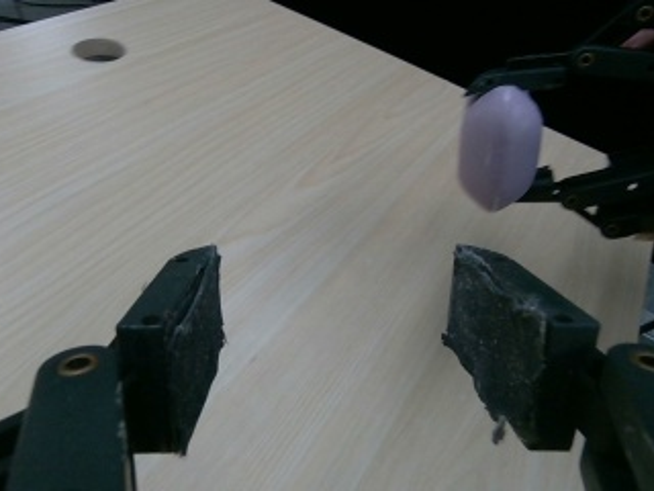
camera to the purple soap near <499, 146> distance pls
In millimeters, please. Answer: Approximately 189 millimeters
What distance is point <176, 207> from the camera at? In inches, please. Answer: Approximately 12.3 inches
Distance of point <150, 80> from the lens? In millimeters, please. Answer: Approximately 418 millimeters
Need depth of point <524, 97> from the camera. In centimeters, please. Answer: Approximately 19.0 centimeters
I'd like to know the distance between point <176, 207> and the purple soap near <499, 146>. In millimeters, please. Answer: Approximately 218 millimeters
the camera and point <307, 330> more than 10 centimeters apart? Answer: Yes
